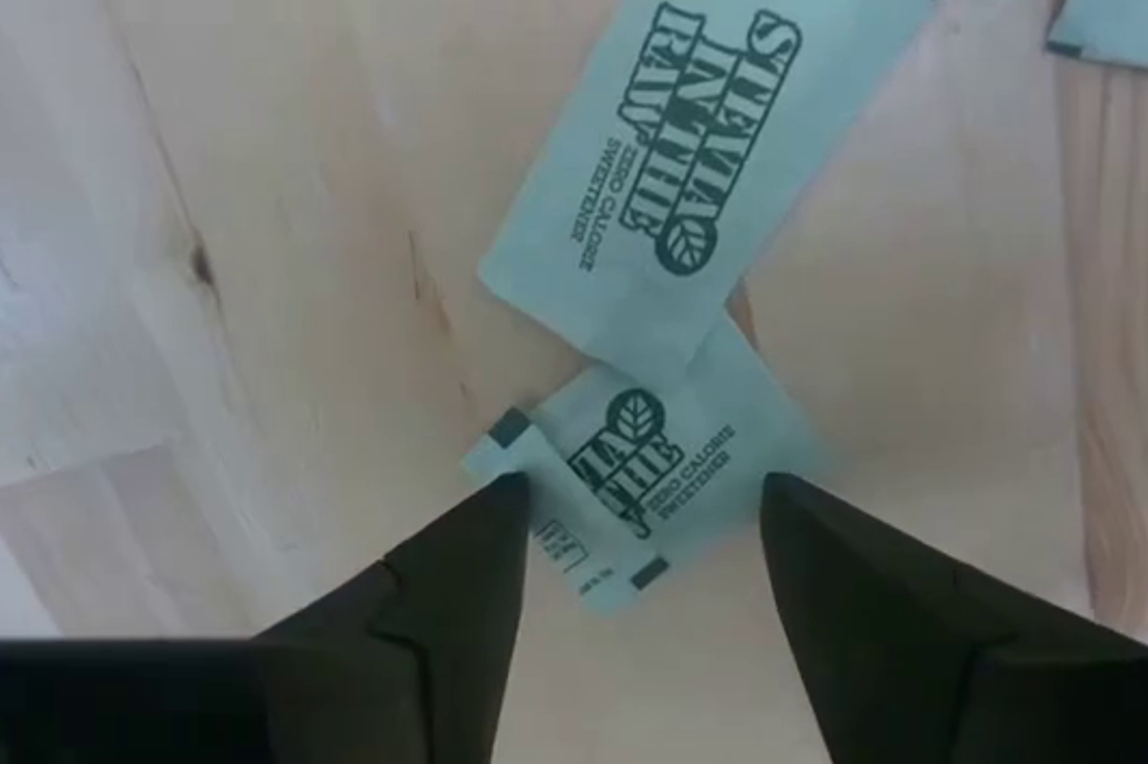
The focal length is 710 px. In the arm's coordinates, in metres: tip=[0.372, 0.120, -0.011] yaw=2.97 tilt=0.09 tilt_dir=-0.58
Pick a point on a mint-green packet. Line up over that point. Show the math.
Mint-green packet: pixel (733, 76)
Spot straight below the gripper: (652, 495)
Offset right in the image ≈ 0.009 m
Offset up in the image ≈ 0.060 m
Image right, in the arm's axes = (cos(yaw), sin(yaw)) = (cos(2.97), sin(2.97)) = (-0.985, 0.171)
Image up, in the arm's axes = (-sin(yaw), cos(yaw)) = (-0.171, -0.985)
Move = offset right × image right + offset up × image up = 0.009 × (-0.985, 0.171) + 0.060 × (-0.171, -0.985) = (-0.019, -0.058) m
Goal = tip + move = (0.372, 0.120) + (-0.019, -0.058) = (0.353, 0.062) m
Distance to move = √((-0.019)² + (-0.058)²) = 0.061 m
Lined up before moving (within 0.02 m)? 0.061 ≥ 0.02, so no
